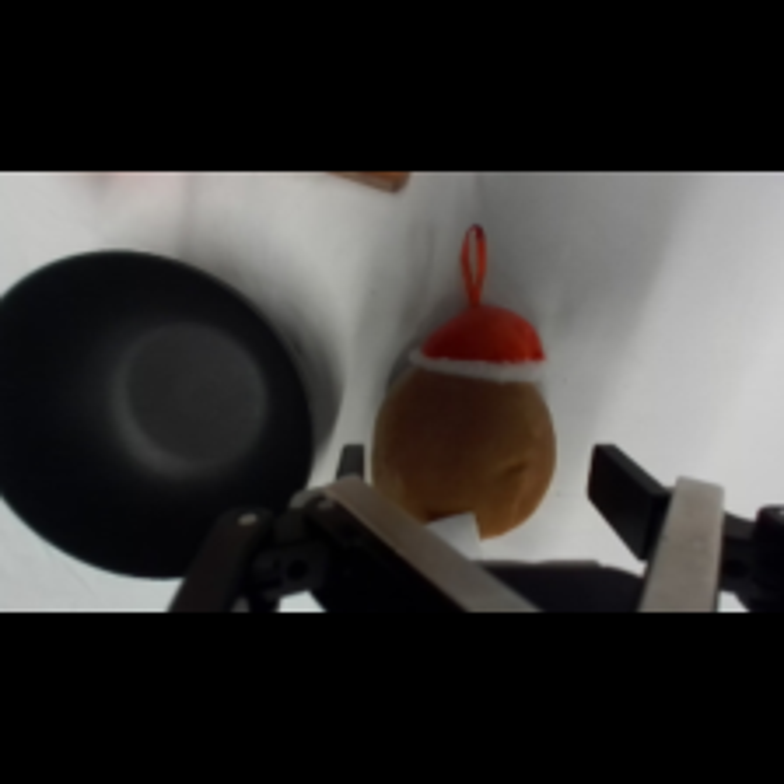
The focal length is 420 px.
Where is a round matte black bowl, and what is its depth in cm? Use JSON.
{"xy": [145, 400], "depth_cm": 26.6}
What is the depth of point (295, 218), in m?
0.242
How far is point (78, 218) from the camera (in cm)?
24.3
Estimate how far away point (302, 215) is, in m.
0.242
